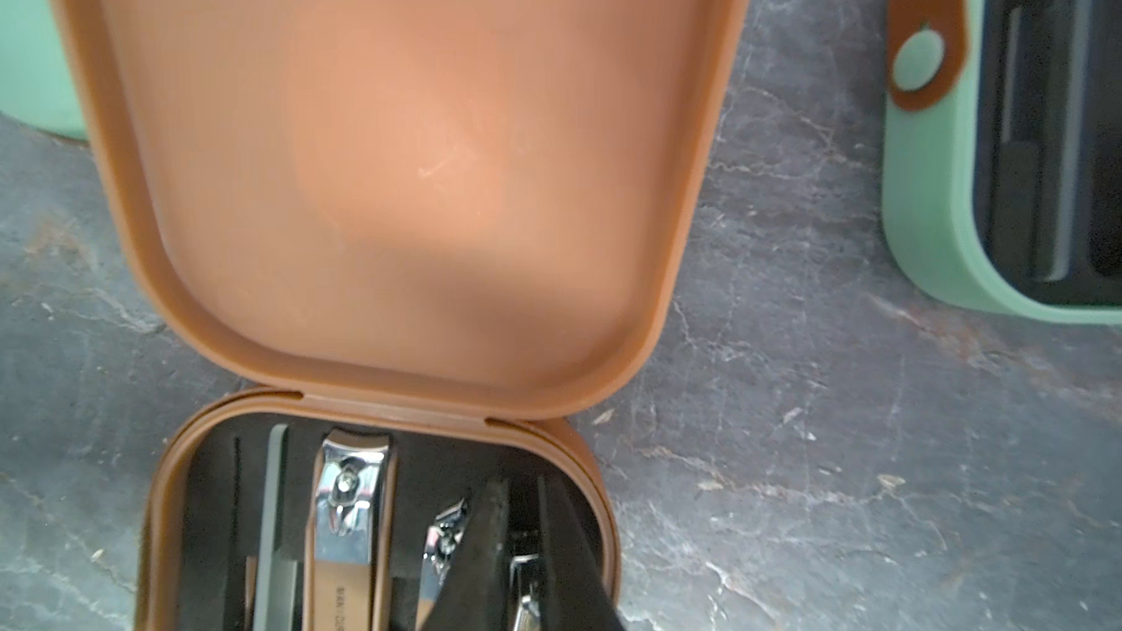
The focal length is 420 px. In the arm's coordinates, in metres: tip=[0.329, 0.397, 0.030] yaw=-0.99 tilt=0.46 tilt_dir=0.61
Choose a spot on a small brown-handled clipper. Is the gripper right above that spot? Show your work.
Small brown-handled clipper: pixel (355, 467)
Going straight down, the gripper lands at: (528, 508)
Error right in the picture ≈ -0.039 m
Error up in the picture ≈ 0.010 m
Picture right, in the arm's axes = (cos(yaw), sin(yaw)) = (cos(-0.99), sin(-0.99)) = (0.549, -0.836)
Picture up, in the arm's axes = (-sin(yaw), cos(yaw)) = (0.836, 0.549)
Move = error right · picture right + error up · picture up = -0.039 · (0.549, -0.836) + 0.010 · (0.836, 0.549) = (-0.013, 0.038) m
Target = tip + move = (0.329, 0.397) + (-0.013, 0.038) = (0.316, 0.435) m
Distance to move = √((-0.013)² + 0.038²) = 0.040 m
Lined up (within 0.02 m)? 0.040 ≥ 0.02, so no
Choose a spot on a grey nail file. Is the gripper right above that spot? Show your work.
Grey nail file: pixel (277, 576)
Going straight down, the gripper lands at: (528, 508)
Error right in the picture ≈ -0.060 m
Error up in the picture ≈ -0.017 m
Picture right, in the arm's axes = (cos(yaw), sin(yaw)) = (cos(-0.99), sin(-0.99)) = (0.549, -0.836)
Picture up, in the arm's axes = (-sin(yaw), cos(yaw)) = (0.836, 0.549)
Move = error right · picture right + error up · picture up = -0.060 · (0.549, -0.836) + (-0.017) · (0.836, 0.549) = (-0.047, 0.041) m
Target = tip + move = (0.329, 0.397) + (-0.047, 0.041) = (0.282, 0.438) m
Distance to move = √((-0.047)² + 0.041²) = 0.062 m
Lined up (within 0.02 m)? 0.062 ≥ 0.02, so no
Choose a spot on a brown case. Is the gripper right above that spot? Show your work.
Brown case: pixel (401, 108)
Going straight down, the gripper lands at: (528, 508)
Error right in the picture ≈ -0.024 m
Error up in the picture ≈ 0.079 m
Picture right, in the arm's axes = (cos(yaw), sin(yaw)) = (cos(-0.99), sin(-0.99)) = (0.549, -0.836)
Picture up, in the arm's axes = (-sin(yaw), cos(yaw)) = (0.836, 0.549)
Move = error right · picture right + error up · picture up = -0.024 · (0.549, -0.836) + 0.079 · (0.836, 0.549) = (0.053, 0.063) m
Target = tip + move = (0.329, 0.397) + (0.053, 0.063) = (0.382, 0.460) m
Distance to move = √(0.053² + 0.063²) = 0.082 m
Lined up (within 0.02 m)? 0.082 ≥ 0.02, so no
